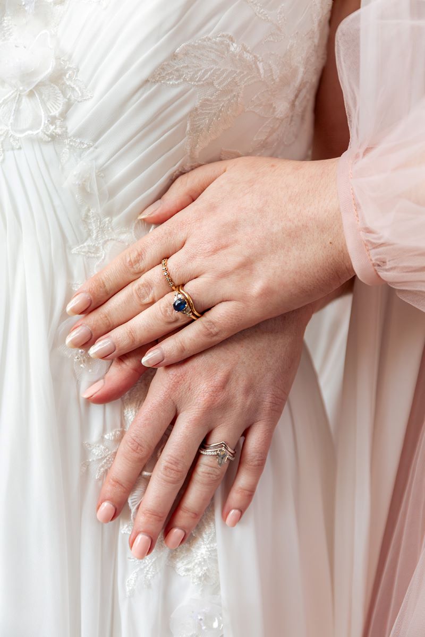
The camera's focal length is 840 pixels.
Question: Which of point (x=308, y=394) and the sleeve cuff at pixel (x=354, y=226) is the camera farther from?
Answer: point (x=308, y=394)

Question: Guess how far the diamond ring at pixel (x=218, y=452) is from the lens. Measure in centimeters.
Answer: 49.5 cm

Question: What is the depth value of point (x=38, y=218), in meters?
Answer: 0.485 m

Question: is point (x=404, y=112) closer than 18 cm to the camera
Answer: no

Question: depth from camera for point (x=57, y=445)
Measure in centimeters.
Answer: 46.9 cm

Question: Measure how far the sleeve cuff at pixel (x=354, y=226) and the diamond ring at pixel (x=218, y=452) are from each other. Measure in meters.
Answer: 0.154 m

